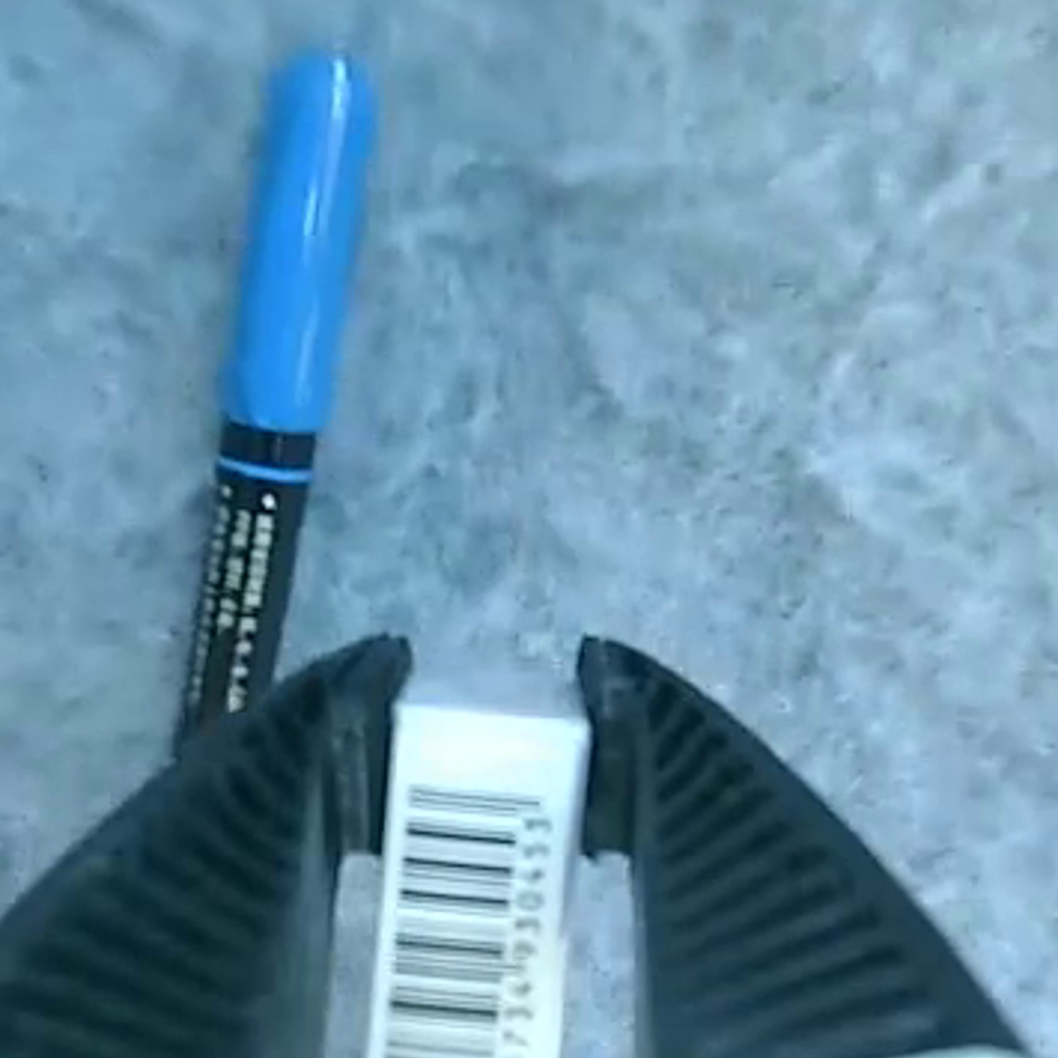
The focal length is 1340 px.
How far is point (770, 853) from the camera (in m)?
0.099
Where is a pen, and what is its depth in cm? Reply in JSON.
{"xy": [281, 371], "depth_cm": 15.5}
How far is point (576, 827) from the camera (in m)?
0.119
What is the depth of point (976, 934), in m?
0.175
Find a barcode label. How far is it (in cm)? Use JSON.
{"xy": [460, 907], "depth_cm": 11.8}
